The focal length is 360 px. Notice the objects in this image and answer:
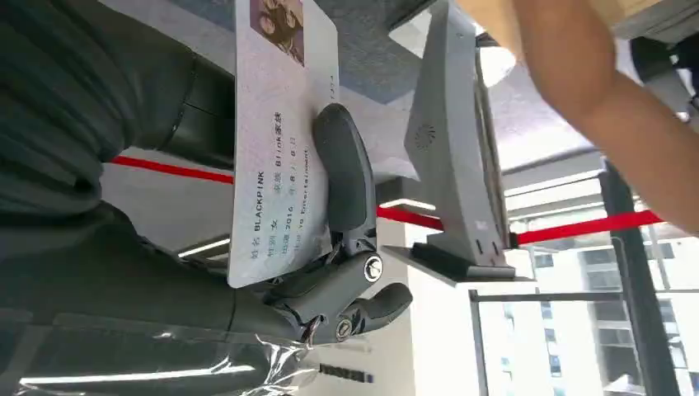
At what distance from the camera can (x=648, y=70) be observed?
679mm

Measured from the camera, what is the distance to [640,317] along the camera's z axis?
98.99 inches

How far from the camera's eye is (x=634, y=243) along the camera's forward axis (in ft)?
8.643

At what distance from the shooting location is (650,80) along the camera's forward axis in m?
0.689

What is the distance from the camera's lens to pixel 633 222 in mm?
1132
